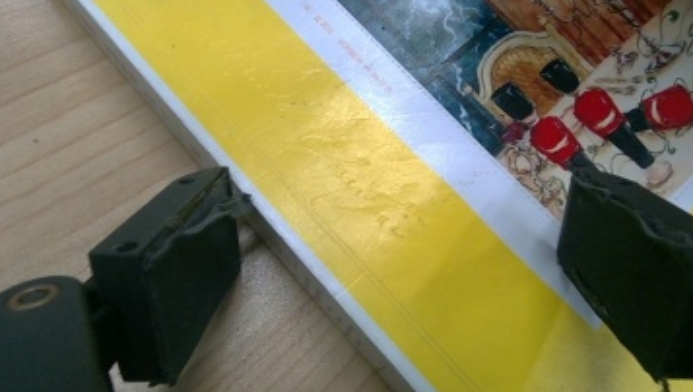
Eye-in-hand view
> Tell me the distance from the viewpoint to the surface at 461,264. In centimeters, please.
9.1 cm
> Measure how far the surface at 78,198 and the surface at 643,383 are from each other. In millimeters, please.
137 mm
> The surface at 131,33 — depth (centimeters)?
10.9 cm
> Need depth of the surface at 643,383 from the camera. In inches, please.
3.4 in
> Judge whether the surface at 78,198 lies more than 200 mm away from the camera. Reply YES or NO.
NO
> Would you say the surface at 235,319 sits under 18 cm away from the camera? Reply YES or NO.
YES
